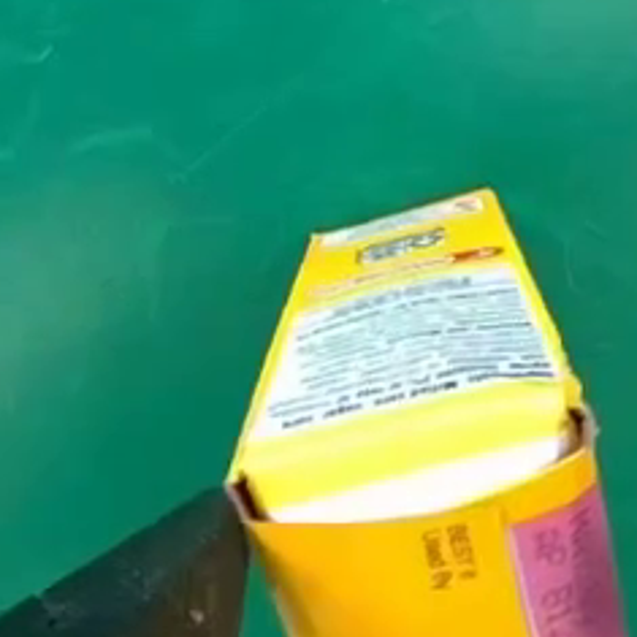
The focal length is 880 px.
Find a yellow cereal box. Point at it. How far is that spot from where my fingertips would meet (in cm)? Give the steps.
Where the fingertips would meet: pixel (457, 522), depth ≈ 11.0 cm
Yellow cereal box: pixel (424, 551), depth ≈ 9.3 cm
Forward = object depth - fingertip depth = 9.3 - 11.0 = -1.7 cm
Right of the fingertips ≈ -0.5 cm
Down from the fingertips ≈ 0.0 cm
Distance = √(forward² + right² + down²) = √((-1.7)² + (-0.5)² + 0.0²) = 1.8 cm
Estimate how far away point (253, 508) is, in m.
0.100
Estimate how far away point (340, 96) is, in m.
0.191
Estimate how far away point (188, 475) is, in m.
0.226
